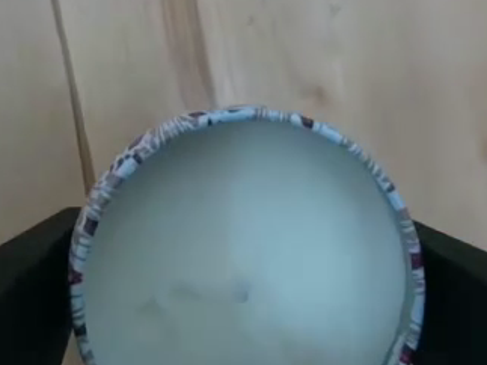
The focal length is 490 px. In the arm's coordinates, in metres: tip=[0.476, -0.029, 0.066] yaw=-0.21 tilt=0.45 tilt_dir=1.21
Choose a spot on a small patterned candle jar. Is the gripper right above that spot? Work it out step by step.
Small patterned candle jar: at (245, 269)
Where the gripper would land: (231, 230)
Gap right in the image ≈ -0.001 m
Gap up in the image ≈ -0.005 m
Image right, in the arm's axes = (cos(yaw), sin(yaw)) = (cos(-0.21), sin(-0.21)) = (0.978, -0.208)
Image up, in the arm's axes = (-sin(yaw), cos(yaw)) = (0.208, 0.978)
Move = gap right · image right + gap up · image up = -0.001 · (0.978, -0.208) + (-0.005) · (0.208, 0.978) = (-0.002, -0.005) m
Goal = tip + move = (0.476, -0.029) + (-0.002, -0.005) = (0.474, -0.034) m
Distance to move = √((-0.002)² + (-0.005)²) = 0.005 m
Lined up (within 0.02 m)? 0.005 < 0.02, so yes
